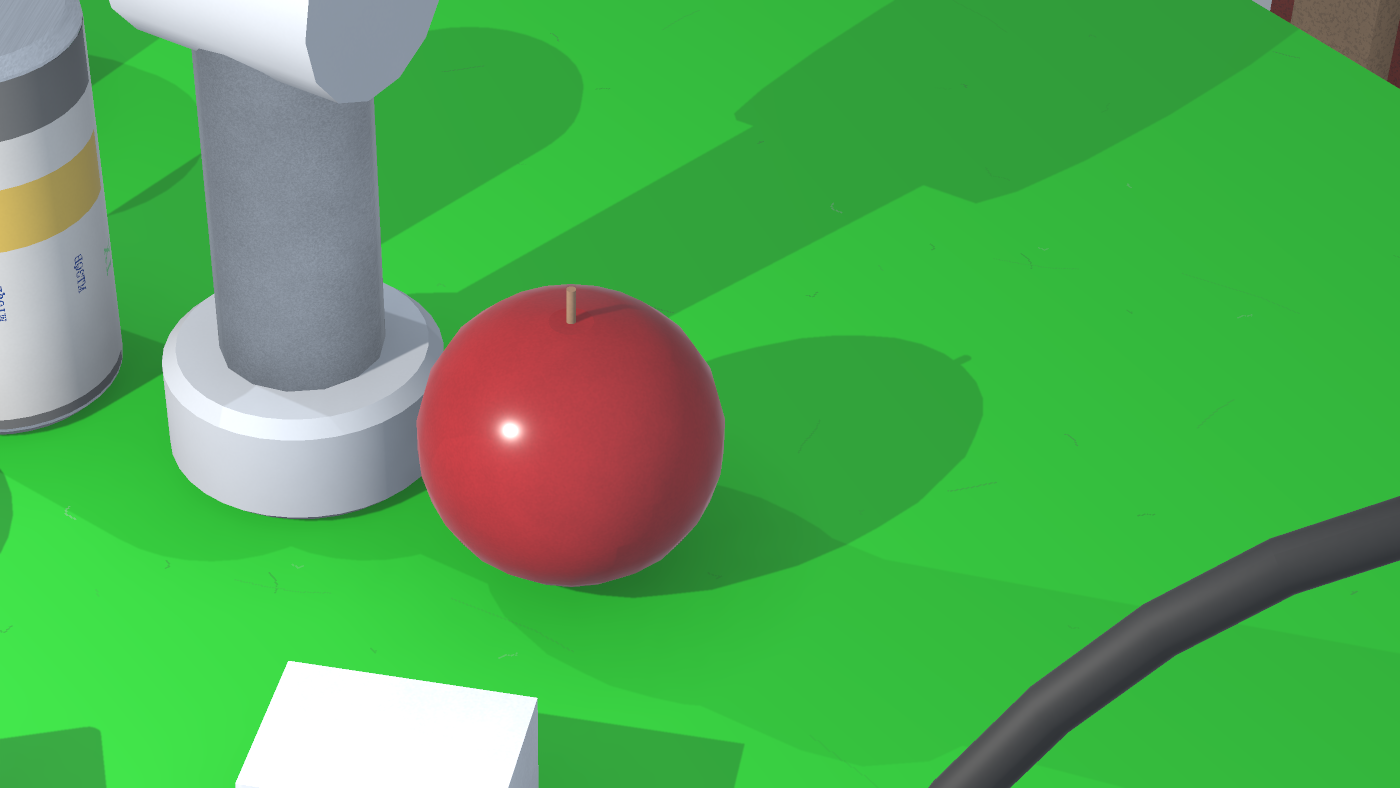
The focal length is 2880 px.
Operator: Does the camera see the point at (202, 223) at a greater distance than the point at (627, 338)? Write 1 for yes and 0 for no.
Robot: 1
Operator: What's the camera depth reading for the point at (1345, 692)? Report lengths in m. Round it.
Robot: 0.75 m
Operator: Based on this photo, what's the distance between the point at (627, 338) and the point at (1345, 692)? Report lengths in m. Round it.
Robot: 0.21 m
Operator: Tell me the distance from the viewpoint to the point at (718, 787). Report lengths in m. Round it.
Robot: 0.71 m
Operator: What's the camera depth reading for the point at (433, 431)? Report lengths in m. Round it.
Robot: 0.74 m
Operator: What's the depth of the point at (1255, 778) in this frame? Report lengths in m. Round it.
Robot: 0.72 m
